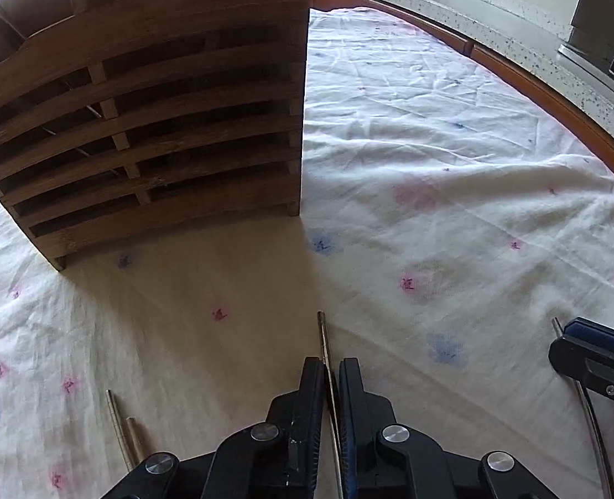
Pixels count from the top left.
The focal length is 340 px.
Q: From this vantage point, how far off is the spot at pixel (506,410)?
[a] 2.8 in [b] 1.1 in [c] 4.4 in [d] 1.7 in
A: c
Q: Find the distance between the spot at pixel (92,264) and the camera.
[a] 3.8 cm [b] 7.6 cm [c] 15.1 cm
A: c
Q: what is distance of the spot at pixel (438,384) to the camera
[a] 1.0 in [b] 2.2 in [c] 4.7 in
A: c
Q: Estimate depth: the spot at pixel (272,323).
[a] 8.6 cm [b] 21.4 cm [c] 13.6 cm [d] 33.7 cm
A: c
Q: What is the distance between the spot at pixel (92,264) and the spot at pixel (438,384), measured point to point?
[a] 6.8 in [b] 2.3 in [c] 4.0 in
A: a
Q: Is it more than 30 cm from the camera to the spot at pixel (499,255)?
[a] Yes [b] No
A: b
